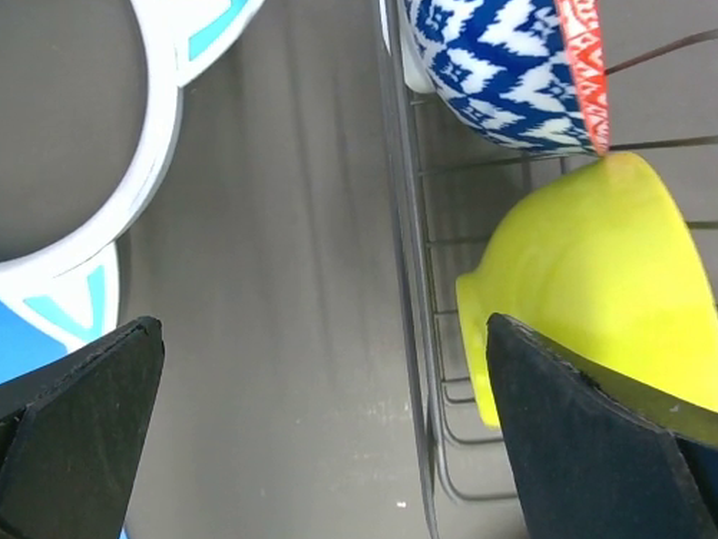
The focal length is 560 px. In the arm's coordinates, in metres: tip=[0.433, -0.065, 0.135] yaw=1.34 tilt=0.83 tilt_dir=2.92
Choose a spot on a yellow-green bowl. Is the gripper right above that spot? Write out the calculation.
Yellow-green bowl: pixel (592, 263)
Spot straight below the gripper: (326, 288)
Error right in the picture ≈ 0.071 m
Error up in the picture ≈ 0.018 m
Picture right, in the arm's axes = (cos(yaw), sin(yaw)) = (cos(1.34), sin(1.34)) = (0.229, 0.973)
Picture up, in the arm's axes = (-sin(yaw), cos(yaw)) = (-0.973, 0.229)
Move = error right × picture right + error up × picture up = 0.071 × (0.229, 0.973) + 0.018 × (-0.973, 0.229) = (-0.001, 0.073) m
Goal = tip + move = (0.433, -0.065) + (-0.001, 0.073) = (0.432, 0.008) m
Length of the move = √((-0.001)² + 0.073²) = 0.073 m
Lined up (within 0.02 m)? 0.073 ≥ 0.02, so no
